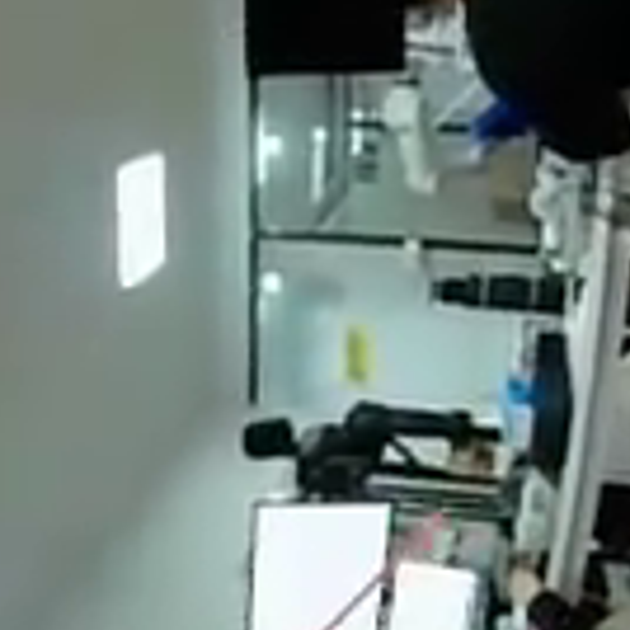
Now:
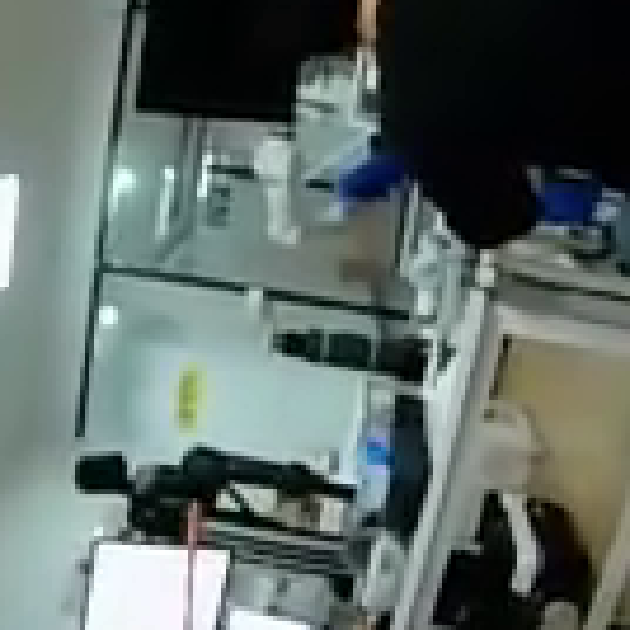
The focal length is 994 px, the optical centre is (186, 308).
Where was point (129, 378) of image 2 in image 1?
[298, 342]
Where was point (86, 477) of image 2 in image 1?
[254, 443]
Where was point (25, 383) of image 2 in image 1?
[193, 357]
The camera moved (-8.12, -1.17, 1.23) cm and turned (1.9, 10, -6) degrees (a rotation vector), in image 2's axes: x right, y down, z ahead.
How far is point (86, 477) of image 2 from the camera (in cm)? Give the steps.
Same point in image 1: (254, 443)
Lens distortion: small
With the camera's turn undone = (254, 443) rotated by (-1.9, -10, 6) degrees = (64, 475)
Parallax in x = 64 - 86 = -22 px
Pixels from centre = 64 - 186 = -122 px
Depth = (focal length * move right - pixels from centre * move ahead) / parallax = (994 * (-8.12) - (-122) * 1.23) / (-22) = (-8071.28 - (-150.06)) / (-22) = -7921.22 / (-22) = 360.1 cm
